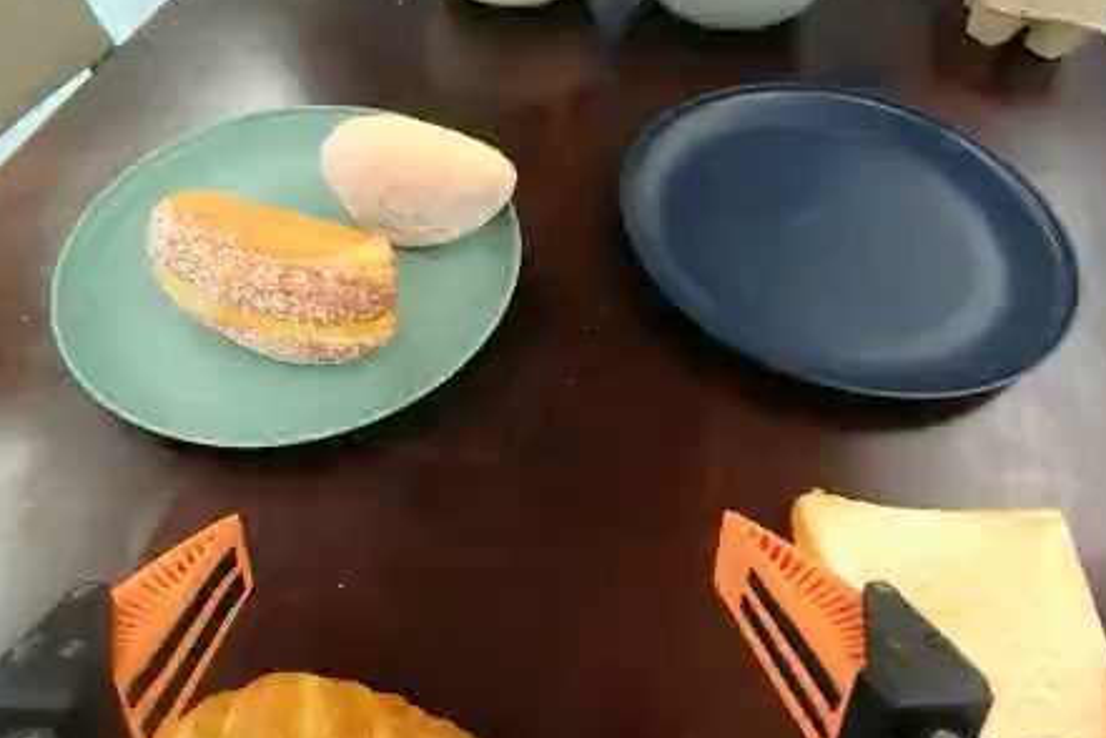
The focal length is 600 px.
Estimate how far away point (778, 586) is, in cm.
14.5
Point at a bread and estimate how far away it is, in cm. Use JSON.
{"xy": [974, 601], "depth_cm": 23.5}
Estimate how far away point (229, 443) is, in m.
0.27
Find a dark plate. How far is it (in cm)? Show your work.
Position in the image: (848, 249)
Edge pixels: (624, 170), (1075, 314)
Apparent size = sqrt((1075 - 624)**2 + (314 - 170)**2) = 473 px
Real size ~ 25.8 cm
Depth = focal length * real size / apparent size = 600 * 25.8 / 473 = 32.7 cm
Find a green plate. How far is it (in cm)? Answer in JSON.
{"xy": [121, 350], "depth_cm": 30.4}
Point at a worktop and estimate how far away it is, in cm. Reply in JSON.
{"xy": [535, 488], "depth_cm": 28.0}
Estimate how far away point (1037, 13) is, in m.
0.43
